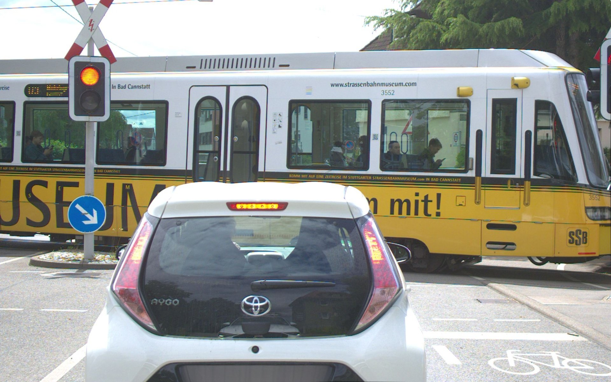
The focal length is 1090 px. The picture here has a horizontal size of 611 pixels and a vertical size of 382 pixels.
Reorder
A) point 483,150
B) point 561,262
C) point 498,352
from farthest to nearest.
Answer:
point 483,150 → point 561,262 → point 498,352

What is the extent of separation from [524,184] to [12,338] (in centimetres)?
968

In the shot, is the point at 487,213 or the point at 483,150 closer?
the point at 487,213

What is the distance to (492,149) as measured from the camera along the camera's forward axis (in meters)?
17.4

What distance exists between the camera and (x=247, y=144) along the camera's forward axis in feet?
62.3

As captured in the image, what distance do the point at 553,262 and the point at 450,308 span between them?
4708 millimetres

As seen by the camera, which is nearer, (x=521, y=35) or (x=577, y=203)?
(x=577, y=203)

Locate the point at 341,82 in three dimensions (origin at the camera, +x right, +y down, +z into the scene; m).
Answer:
(0.65, -1.76, 18.39)

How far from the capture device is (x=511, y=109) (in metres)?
17.3

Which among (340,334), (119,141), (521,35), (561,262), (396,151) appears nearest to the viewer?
(340,334)

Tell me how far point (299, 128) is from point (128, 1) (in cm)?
501

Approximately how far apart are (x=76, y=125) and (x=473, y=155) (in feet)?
25.0

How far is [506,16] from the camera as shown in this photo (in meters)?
29.5

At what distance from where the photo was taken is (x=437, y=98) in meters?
17.7

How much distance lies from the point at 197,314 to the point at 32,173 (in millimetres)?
16546

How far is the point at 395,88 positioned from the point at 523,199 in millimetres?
2785

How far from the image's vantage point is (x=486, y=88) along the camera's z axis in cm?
1742

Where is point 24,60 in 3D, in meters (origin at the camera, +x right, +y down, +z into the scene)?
(-5.47, -2.46, 21.38)

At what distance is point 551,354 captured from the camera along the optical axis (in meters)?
9.64

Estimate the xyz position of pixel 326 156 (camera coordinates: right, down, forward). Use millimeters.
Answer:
(452, -574, 20845)

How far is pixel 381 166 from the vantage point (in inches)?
715

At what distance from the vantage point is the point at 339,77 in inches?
722

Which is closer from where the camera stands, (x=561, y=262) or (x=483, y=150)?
(x=561, y=262)
